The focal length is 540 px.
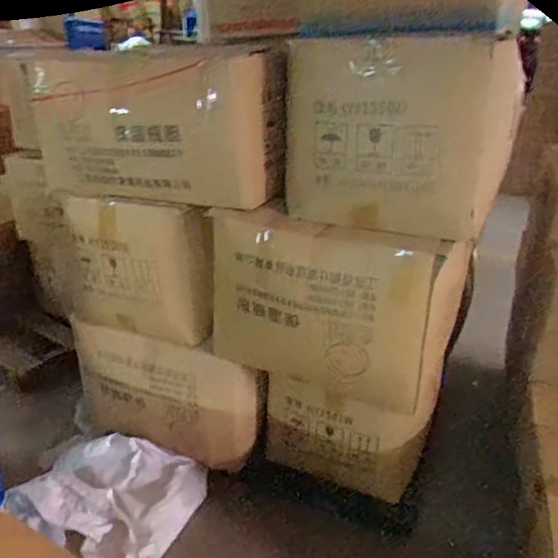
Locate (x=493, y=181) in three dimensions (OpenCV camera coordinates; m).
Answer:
(0.483, -0.220, 1.215)

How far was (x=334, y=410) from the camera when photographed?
149.5 centimetres

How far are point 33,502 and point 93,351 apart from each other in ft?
1.502

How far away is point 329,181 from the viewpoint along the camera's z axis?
4.146 feet

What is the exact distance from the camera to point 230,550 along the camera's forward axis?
174.2 cm

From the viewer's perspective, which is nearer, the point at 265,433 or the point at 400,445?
the point at 400,445

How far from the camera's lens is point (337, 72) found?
1.174 metres

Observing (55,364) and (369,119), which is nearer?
(369,119)

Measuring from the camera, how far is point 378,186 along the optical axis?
4.011 feet

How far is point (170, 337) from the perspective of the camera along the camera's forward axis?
1554 millimetres

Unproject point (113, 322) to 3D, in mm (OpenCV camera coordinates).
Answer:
(-498, 130, 1624)

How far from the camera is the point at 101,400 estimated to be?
1.822m

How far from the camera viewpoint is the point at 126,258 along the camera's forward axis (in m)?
1.509

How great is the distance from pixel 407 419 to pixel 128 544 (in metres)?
0.845

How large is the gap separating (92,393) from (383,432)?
100.2 centimetres

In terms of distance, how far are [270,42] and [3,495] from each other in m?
1.443

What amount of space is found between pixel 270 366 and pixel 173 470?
529mm

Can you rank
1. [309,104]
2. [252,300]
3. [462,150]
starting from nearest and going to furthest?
1. [462,150]
2. [309,104]
3. [252,300]

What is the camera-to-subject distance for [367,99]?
1.163 m

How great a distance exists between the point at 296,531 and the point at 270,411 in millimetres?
398

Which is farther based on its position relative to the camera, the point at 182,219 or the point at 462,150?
the point at 182,219

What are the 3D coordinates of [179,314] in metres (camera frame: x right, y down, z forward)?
(-0.278, 0.101, 1.514)

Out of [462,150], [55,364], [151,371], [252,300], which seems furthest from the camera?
[55,364]
